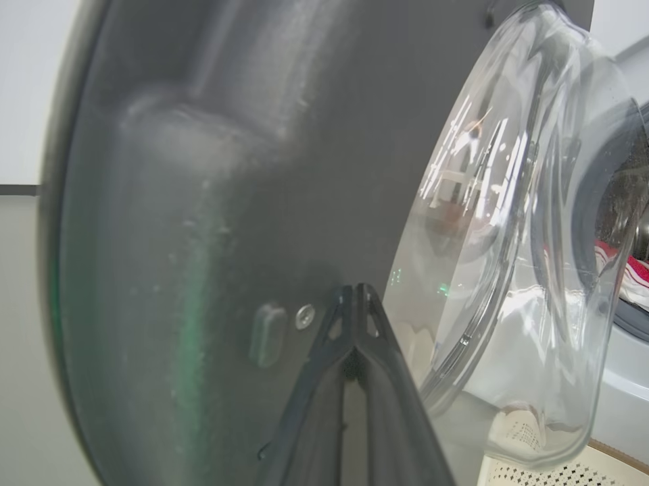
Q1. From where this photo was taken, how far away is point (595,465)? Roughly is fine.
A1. 0.41 m.

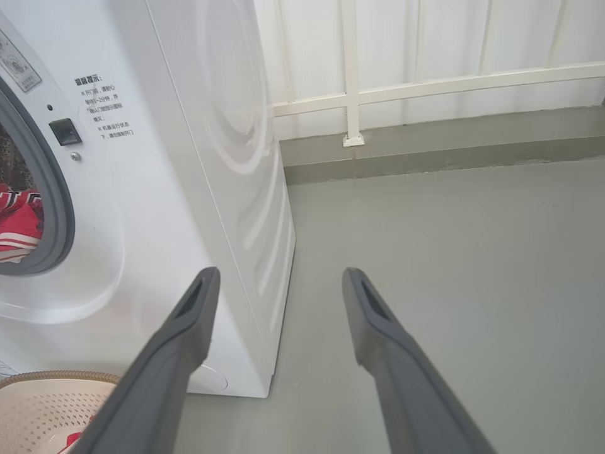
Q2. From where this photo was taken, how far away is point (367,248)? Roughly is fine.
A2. 0.73 m.

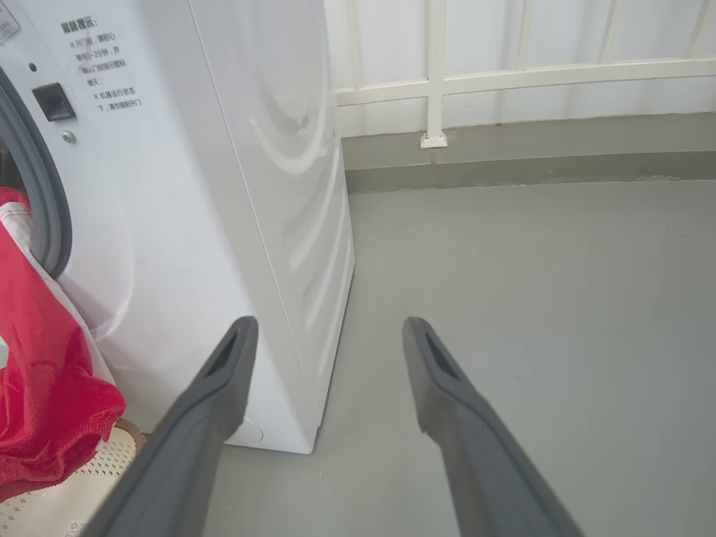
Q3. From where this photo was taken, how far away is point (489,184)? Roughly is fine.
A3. 0.92 m.

